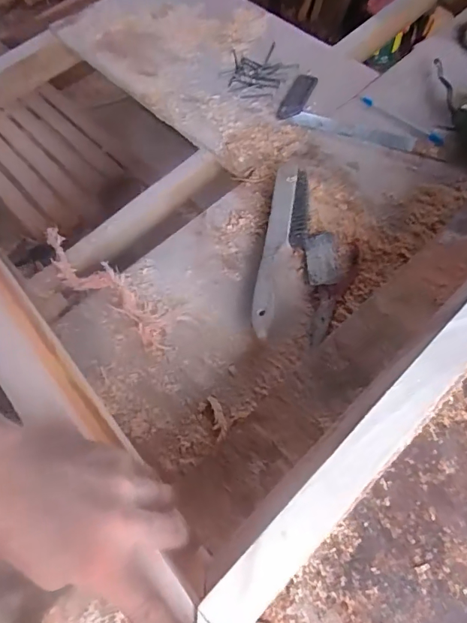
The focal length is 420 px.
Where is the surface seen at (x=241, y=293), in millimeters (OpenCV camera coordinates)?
(9, -21, 499)

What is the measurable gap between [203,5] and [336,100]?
363 millimetres

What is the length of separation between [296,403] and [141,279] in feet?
0.80

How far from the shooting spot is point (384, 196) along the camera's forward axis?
55.2cm

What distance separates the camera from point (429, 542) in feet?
3.48

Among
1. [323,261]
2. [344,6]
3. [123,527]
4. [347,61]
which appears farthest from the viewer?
[344,6]

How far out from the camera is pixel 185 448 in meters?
0.42

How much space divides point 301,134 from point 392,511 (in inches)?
37.92

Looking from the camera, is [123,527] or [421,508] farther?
[421,508]

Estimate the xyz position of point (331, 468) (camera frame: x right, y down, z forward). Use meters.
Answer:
(0.068, 0.109, 0.291)

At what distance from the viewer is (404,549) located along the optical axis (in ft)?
3.47

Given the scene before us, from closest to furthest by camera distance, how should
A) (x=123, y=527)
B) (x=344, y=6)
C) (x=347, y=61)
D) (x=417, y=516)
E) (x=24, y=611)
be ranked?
(x=123, y=527) < (x=24, y=611) < (x=347, y=61) < (x=417, y=516) < (x=344, y=6)

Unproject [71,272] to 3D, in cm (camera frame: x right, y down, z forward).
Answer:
(-20.7, -4.9, 53.8)

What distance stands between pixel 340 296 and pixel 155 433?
0.25m

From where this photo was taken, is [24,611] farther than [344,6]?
No

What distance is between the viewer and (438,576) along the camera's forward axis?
1.03 meters

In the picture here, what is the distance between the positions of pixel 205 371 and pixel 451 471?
0.98 m

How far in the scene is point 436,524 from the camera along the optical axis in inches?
42.51

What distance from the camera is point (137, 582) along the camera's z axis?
0.25m

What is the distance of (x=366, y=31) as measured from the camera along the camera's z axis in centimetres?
72.2

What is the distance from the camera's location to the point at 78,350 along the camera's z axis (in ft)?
1.57

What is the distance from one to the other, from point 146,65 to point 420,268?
55.0cm

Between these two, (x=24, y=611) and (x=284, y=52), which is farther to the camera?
(x=284, y=52)
